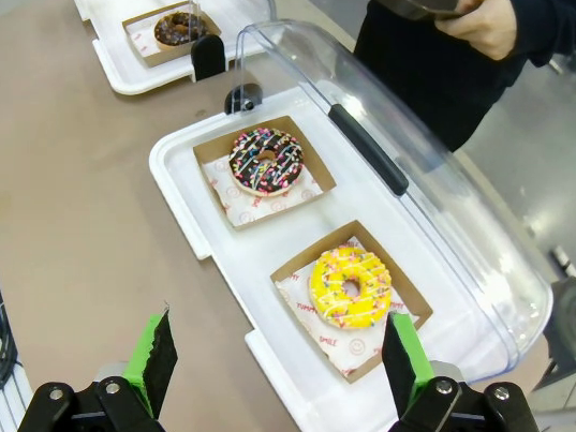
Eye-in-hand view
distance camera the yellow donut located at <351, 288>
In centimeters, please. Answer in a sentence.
Relative to the camera, the yellow donut located at <351, 288> sits at a depth of 42.3 cm.
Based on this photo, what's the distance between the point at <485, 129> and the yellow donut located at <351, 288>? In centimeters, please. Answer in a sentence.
The real-world distance between the point at <485, 129> and the yellow donut located at <351, 288> is approximately 191.3 cm.
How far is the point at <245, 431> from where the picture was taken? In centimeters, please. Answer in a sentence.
The camera is separated from the point at <245, 431> by 36.2 cm.
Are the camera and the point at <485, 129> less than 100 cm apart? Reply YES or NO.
NO
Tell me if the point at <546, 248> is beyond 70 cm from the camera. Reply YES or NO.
YES
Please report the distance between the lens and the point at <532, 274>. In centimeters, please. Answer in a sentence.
Relative to the camera, the point at <532, 274> sits at a depth of 27.7 cm.
